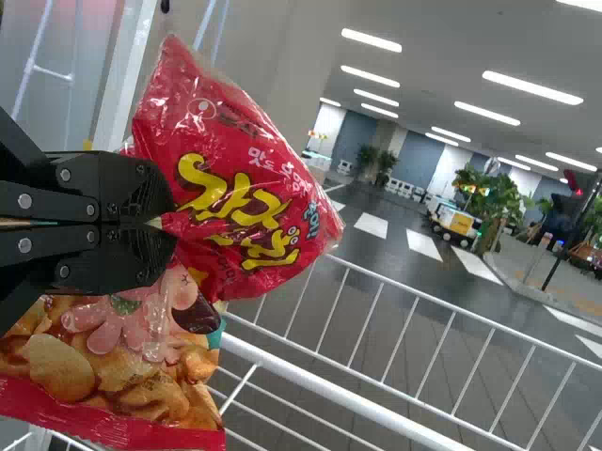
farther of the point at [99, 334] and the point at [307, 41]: the point at [307, 41]
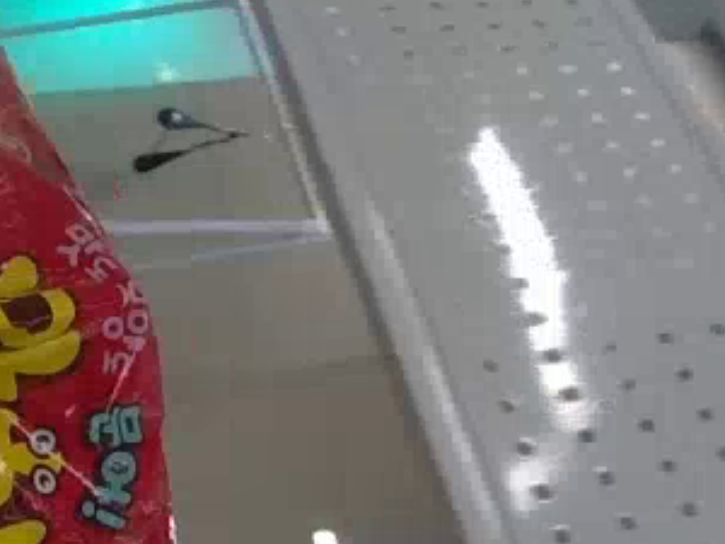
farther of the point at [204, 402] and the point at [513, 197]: the point at [204, 402]
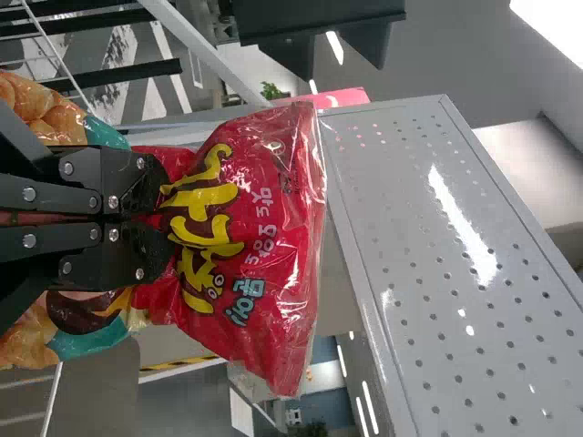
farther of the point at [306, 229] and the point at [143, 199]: the point at [306, 229]
